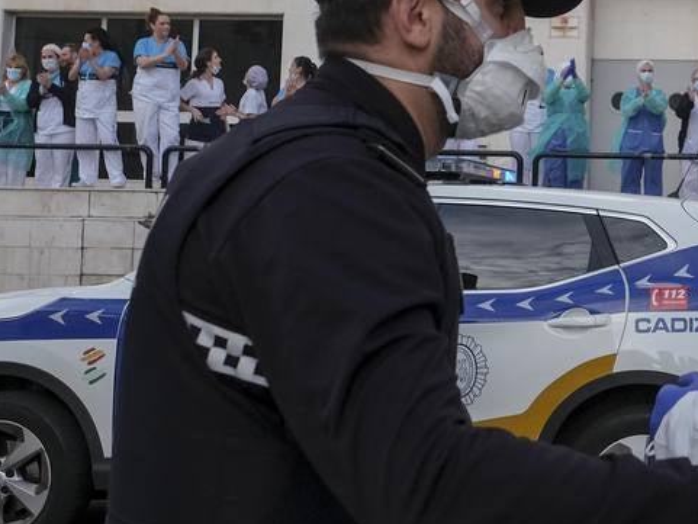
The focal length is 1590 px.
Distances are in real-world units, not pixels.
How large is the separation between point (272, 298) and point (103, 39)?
24623 mm

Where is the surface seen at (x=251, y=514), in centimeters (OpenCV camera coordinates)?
(-11, 29, 190)

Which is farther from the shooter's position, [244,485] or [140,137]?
[140,137]

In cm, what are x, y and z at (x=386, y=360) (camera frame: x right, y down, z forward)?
(4, 11, 174)

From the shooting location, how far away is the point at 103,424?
771 centimetres

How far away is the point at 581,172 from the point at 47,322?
10.7m

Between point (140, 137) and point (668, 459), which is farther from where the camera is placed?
point (140, 137)

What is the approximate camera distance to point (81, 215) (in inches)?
718

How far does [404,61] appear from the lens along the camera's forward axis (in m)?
2.10

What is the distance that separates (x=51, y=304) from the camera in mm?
7973

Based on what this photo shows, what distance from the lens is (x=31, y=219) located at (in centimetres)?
1831

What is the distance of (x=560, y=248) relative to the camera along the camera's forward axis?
782cm

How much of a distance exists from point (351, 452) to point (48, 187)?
56.2 ft

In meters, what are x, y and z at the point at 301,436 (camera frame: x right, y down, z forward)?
(-0.05, 0.19, 1.79)

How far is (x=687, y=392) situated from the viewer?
82.1 inches

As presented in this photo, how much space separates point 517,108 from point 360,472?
0.73 meters

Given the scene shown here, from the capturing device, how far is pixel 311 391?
175 centimetres

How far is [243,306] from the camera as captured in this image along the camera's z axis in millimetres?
1835

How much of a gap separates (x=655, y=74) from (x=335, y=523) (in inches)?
904

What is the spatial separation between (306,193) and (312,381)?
0.71ft
